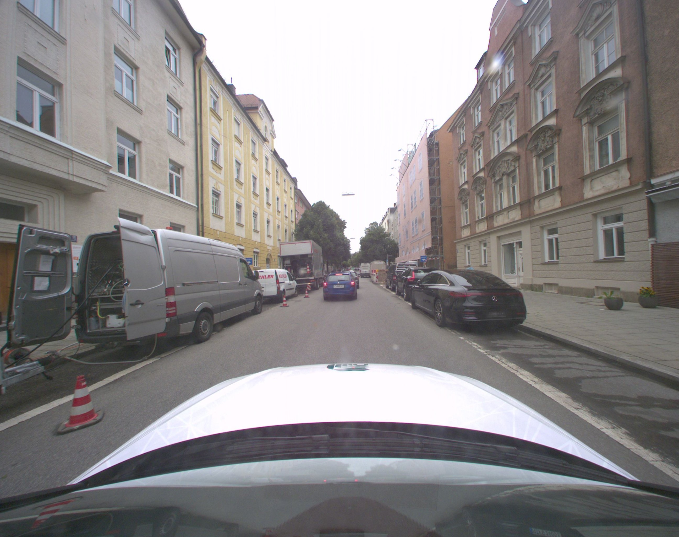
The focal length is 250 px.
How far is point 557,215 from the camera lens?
37.7ft

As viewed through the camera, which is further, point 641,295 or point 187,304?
point 641,295

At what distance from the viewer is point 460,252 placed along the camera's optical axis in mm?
22365

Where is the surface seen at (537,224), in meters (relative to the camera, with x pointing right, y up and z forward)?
(9.71, 2.11, 12.79)

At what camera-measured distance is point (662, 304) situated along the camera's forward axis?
749cm

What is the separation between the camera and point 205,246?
6.47 metres

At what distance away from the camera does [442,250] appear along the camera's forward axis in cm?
2603

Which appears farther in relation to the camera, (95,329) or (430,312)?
(430,312)

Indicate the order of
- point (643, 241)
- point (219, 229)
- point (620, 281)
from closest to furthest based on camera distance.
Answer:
point (643, 241), point (620, 281), point (219, 229)

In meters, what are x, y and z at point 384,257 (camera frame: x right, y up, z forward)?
(8.58, 2.11, 54.54)

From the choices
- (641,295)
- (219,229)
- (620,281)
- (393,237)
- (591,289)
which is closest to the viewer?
(641,295)

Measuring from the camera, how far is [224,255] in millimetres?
7471

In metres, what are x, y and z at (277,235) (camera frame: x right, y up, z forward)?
(-8.69, 4.10, 32.97)

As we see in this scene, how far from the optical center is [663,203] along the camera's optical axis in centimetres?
753

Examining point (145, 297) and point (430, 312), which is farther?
point (430, 312)

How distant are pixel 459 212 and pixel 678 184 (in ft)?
50.8

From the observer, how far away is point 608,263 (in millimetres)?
9261

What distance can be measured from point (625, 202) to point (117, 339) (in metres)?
14.8

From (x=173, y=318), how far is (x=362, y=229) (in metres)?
45.0

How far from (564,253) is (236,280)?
13.5 meters

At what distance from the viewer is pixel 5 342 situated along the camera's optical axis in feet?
7.77

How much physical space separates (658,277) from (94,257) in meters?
14.6

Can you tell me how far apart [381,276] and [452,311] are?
76.2ft
